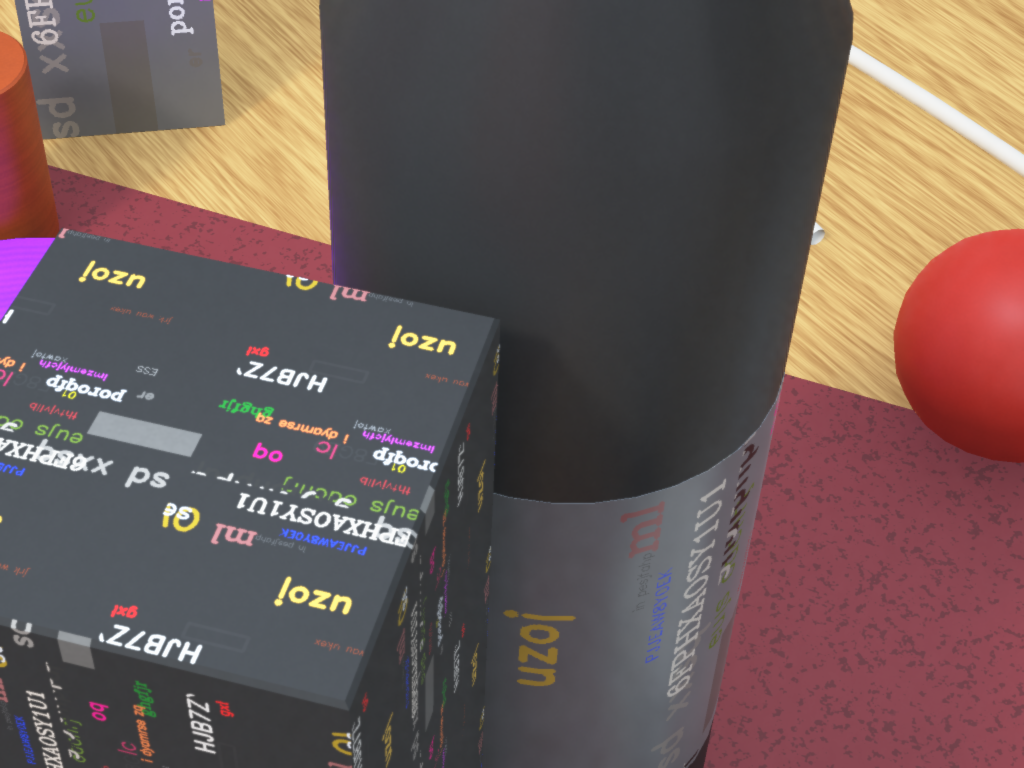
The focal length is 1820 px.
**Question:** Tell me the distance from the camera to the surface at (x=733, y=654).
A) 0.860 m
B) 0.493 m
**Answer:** B

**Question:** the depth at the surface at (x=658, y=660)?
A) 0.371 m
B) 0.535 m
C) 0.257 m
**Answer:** A

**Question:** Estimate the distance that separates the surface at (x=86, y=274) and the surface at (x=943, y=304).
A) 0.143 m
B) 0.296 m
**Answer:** B

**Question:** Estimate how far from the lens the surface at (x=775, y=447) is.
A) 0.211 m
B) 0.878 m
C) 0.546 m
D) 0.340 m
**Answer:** C

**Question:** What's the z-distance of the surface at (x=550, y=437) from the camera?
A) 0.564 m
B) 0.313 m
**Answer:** B

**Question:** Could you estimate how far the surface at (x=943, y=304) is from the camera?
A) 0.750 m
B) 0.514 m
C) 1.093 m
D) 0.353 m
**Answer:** B

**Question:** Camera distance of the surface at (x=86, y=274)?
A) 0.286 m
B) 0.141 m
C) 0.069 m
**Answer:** A

